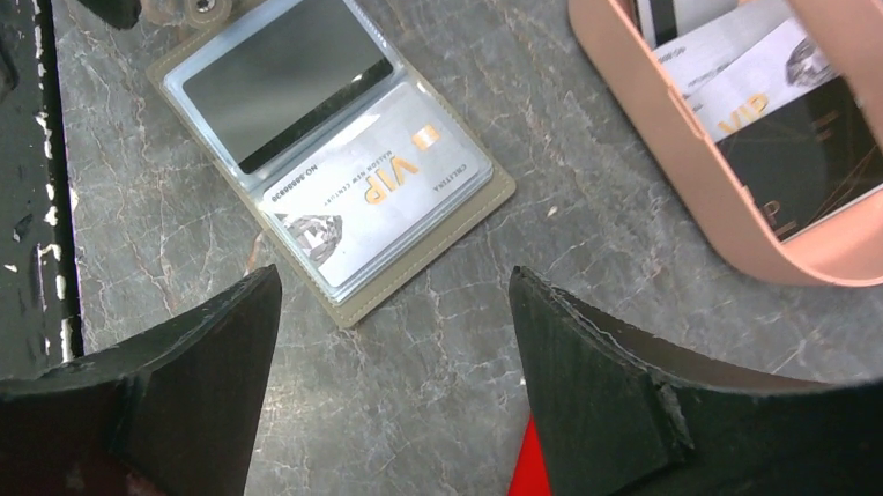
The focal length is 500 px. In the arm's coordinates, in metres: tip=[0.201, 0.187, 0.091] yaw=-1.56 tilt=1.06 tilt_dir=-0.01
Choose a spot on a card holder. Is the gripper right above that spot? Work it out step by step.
Card holder: at (356, 165)
Spot straight below the gripper: (389, 287)
Offset right in the image ≈ -0.015 m
Offset up in the image ≈ 0.055 m
Image right, in the arm's axes = (cos(yaw), sin(yaw)) = (cos(-1.56), sin(-1.56)) = (0.011, -1.000)
Image up, in the arm's axes = (-sin(yaw), cos(yaw)) = (1.000, 0.011)
Move = offset right · image right + offset up · image up = -0.015 · (0.011, -1.000) + 0.055 · (1.000, 0.011) = (0.055, 0.016) m
Target = tip + move = (0.201, 0.187) + (0.055, 0.016) = (0.256, 0.203) m
Length of the move = √(0.055² + 0.016²) = 0.057 m
Lined up (within 0.02 m)? 0.057 ≥ 0.02, so no
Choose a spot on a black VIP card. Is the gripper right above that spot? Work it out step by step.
Black VIP card: at (804, 160)
Spot straight below the gripper: (389, 287)
Offset right in the image ≈ 0.190 m
Offset up in the image ≈ 0.058 m
Image right, in the arm's axes = (cos(yaw), sin(yaw)) = (cos(-1.56), sin(-1.56)) = (0.011, -1.000)
Image up, in the arm's axes = (-sin(yaw), cos(yaw)) = (1.000, 0.011)
Move = offset right · image right + offset up · image up = 0.190 · (0.011, -1.000) + 0.058 · (1.000, 0.011) = (0.060, -0.189) m
Target = tip + move = (0.201, 0.187) + (0.060, -0.189) = (0.261, -0.002) m
Length of the move = √(0.060² + (-0.189)²) = 0.198 m
Lined up (within 0.02 m)? 0.198 ≥ 0.02, so no
